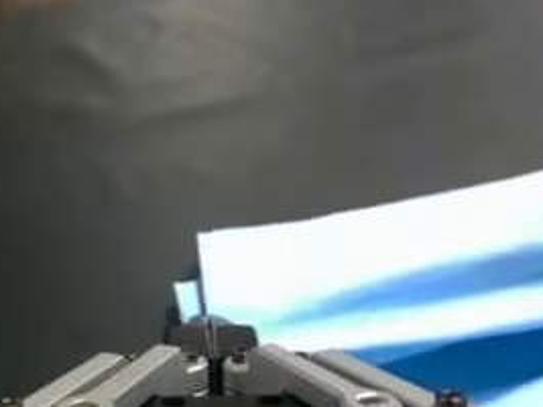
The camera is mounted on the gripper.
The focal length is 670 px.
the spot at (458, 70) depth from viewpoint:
41.8 centimeters
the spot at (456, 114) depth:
38.6 centimeters
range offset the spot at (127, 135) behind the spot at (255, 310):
11.7 centimeters
